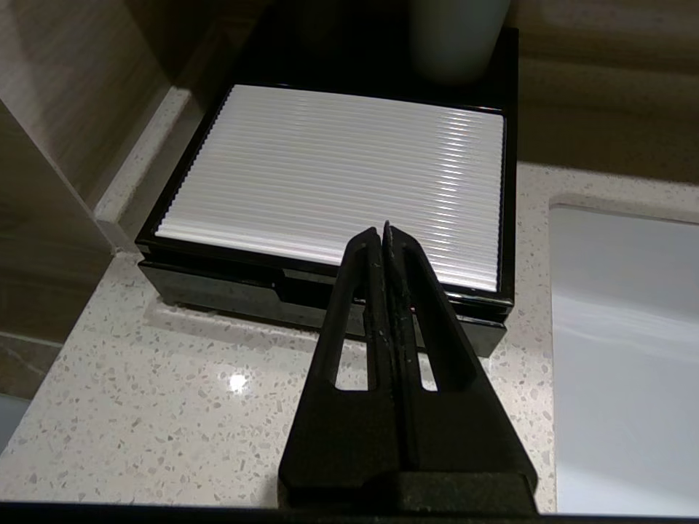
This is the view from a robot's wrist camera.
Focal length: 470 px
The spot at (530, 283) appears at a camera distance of 33.3 centimetres.
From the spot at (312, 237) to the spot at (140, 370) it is 14.1 centimetres.
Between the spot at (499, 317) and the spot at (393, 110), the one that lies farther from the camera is the spot at (393, 110).
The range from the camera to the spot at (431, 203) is 28.3 centimetres.
